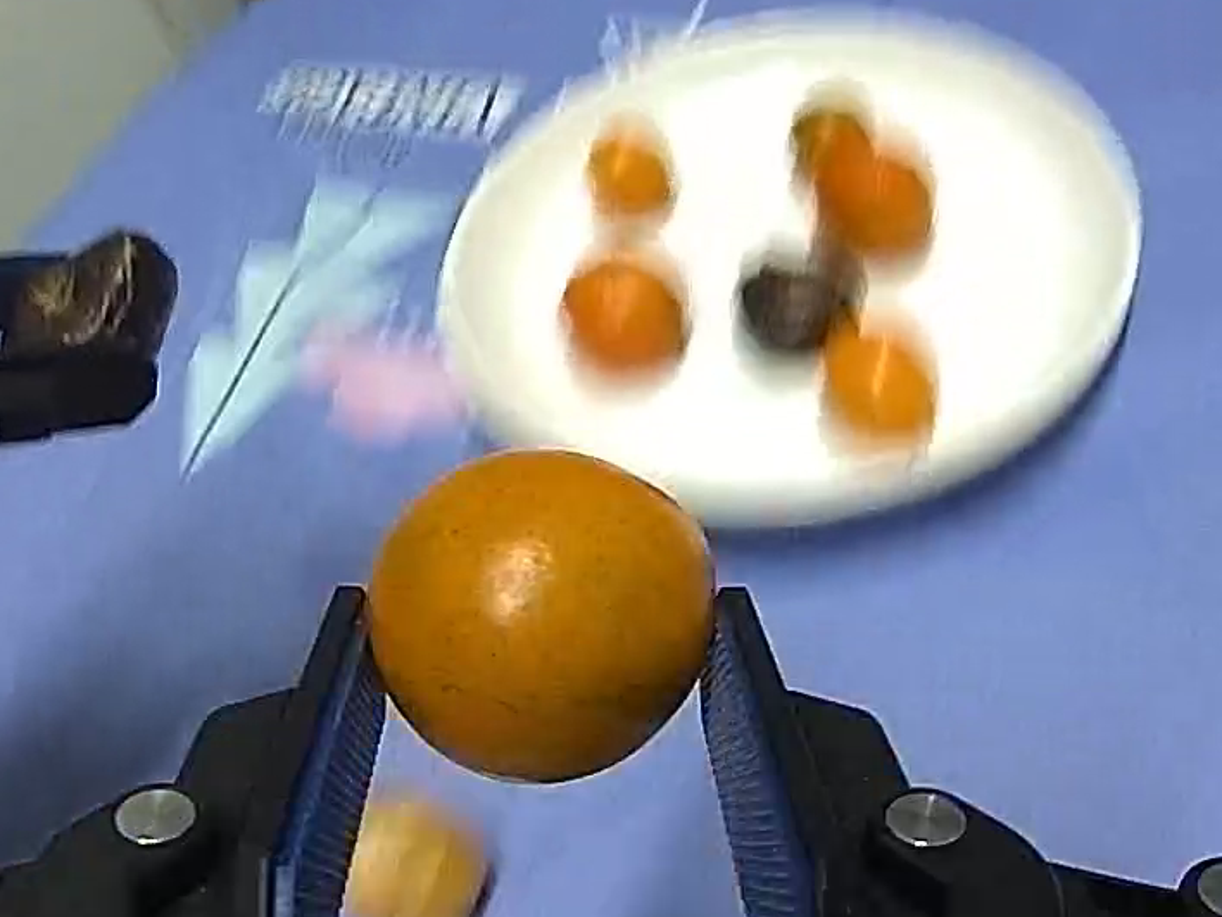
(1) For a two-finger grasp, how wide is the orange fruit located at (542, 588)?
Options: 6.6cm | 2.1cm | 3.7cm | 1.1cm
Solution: 3.7cm
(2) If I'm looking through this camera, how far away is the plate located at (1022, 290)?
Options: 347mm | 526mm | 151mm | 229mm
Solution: 347mm
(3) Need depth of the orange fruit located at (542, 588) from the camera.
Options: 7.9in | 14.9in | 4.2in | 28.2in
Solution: 4.2in
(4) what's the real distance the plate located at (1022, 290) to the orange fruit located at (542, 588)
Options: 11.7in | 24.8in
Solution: 11.7in
